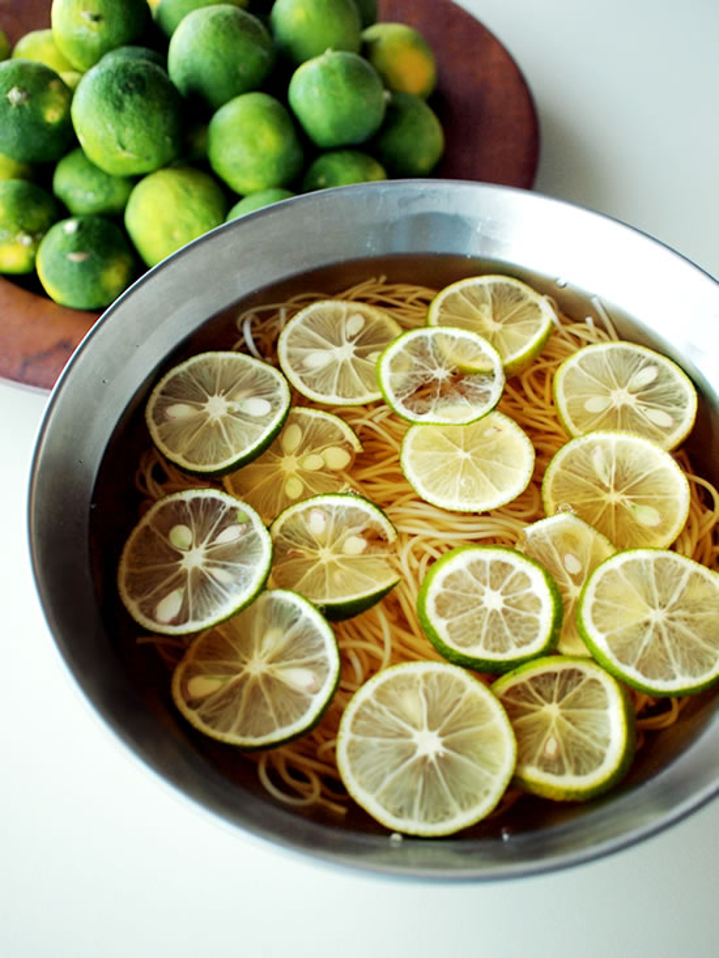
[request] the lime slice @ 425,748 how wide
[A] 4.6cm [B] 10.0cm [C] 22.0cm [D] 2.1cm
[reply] [A]
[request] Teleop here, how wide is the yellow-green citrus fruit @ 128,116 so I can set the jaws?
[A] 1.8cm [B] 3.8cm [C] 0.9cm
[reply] [B]
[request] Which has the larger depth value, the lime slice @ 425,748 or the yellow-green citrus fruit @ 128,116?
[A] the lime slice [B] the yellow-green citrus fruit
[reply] [B]
